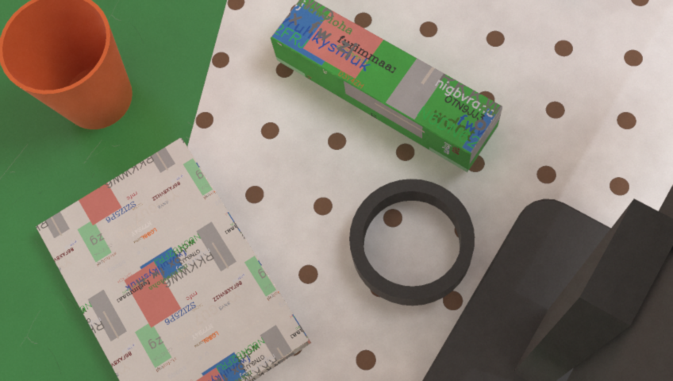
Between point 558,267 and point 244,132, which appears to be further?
point 244,132

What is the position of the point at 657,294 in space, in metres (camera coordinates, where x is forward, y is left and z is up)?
(0.379, -0.138, -0.045)

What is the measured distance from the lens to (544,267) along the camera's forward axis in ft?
2.228

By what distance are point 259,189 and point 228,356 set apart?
0.464 feet

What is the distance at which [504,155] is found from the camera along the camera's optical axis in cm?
72.2

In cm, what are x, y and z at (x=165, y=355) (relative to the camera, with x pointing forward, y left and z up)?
(67.4, 13.1, -12.6)

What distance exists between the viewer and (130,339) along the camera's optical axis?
2.231 feet

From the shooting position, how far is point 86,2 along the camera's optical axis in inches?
26.94

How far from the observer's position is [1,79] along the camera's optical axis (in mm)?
781

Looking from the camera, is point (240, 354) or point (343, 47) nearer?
point (240, 354)

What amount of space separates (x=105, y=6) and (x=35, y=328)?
0.961 feet

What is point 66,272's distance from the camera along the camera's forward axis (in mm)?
701

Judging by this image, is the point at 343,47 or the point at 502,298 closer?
the point at 502,298

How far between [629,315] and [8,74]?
0.489 m

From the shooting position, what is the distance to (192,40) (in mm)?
779

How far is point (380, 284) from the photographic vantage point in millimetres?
670

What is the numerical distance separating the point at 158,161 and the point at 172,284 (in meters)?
0.105

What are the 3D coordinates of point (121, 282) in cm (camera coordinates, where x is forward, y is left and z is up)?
(69.5, 16.9, -7.3)

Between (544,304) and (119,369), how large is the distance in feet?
1.076

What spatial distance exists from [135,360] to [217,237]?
11.3cm

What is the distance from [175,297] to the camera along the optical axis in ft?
2.257
